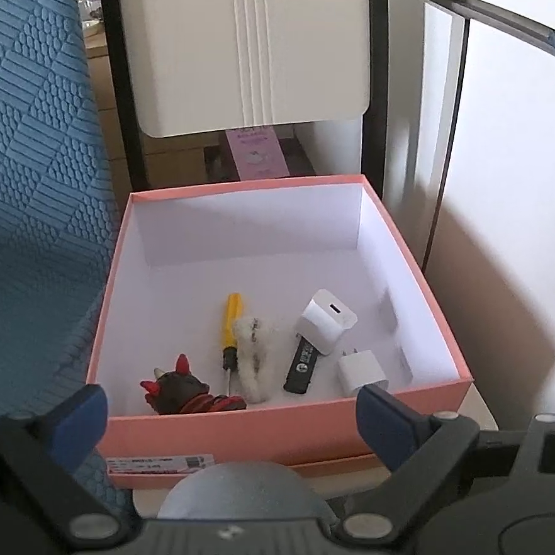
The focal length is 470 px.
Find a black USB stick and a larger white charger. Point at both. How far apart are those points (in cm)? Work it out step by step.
Black USB stick: pixel (304, 364), depth ≈ 46.6 cm
Larger white charger: pixel (327, 319), depth ≈ 47.6 cm
Offset across the image ≈ 5.1 cm
Depth offset = 47.6 - 46.6 = 1.0 cm
Straight-line distance = sqrt(offset across the image^2 + depth offset^2) = sqrt(5.1^2 + 1.0^2) = 5.2 cm
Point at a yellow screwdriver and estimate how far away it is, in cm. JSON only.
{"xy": [229, 332], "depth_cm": 51.2}
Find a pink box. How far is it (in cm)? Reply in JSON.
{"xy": [288, 433], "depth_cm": 33.9}
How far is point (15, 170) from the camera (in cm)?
50.2
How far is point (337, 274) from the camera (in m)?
0.574
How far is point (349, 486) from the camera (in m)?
0.372
